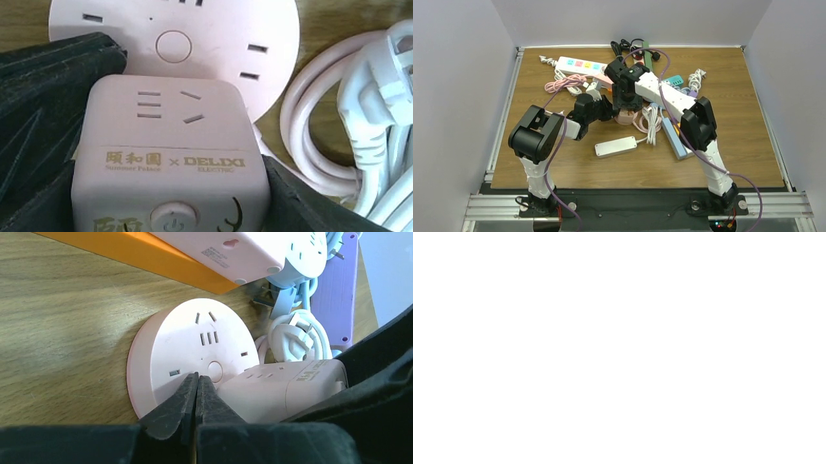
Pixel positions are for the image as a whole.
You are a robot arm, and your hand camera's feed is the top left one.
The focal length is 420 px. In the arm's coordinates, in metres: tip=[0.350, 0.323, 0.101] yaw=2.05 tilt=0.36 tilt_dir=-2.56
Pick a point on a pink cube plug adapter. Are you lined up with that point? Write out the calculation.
Pink cube plug adapter: pixel (172, 196)
Going straight down, the gripper lands at: (171, 168)
Error right in the image ≈ 0.002 m
Error up in the image ≈ 0.016 m (measured parallel to the ground, though from here the point appears below the landing spot)
Image right, in the arm's axes = (cos(yaw), sin(yaw)) = (cos(2.05), sin(2.05)) = (-0.461, 0.887)
Image up, in the arm's axes = (-sin(yaw), cos(yaw)) = (-0.887, -0.461)
Move = error right × image right + error up × image up = 0.002 × (-0.461, 0.887) + 0.016 × (-0.887, -0.461) = (-0.015, -0.006) m
Goal = tip + move = (0.350, 0.323) + (-0.015, -0.006) = (0.335, 0.317) m
Length of the move = √((-0.015)² + (-0.006)²) = 0.016 m
Lined up (within 0.02 m)? 0.016 < 0.02, so yes
